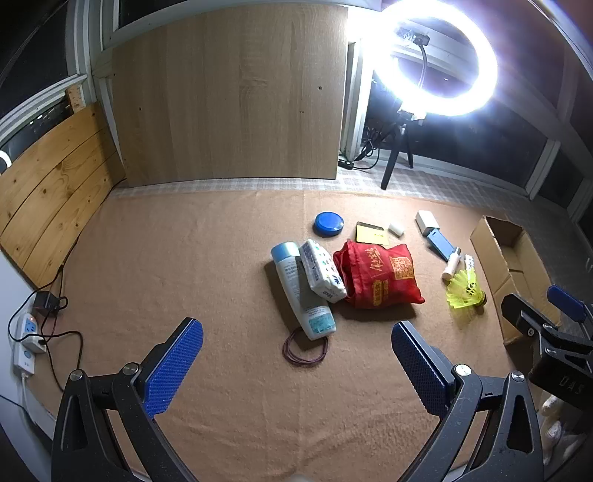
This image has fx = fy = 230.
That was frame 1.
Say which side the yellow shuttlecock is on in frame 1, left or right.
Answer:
right
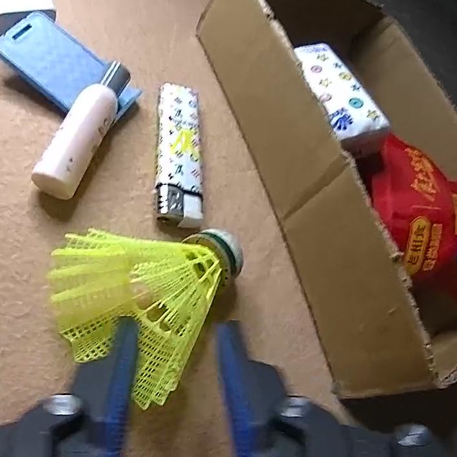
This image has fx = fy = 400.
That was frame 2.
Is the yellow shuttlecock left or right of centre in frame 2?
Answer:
left
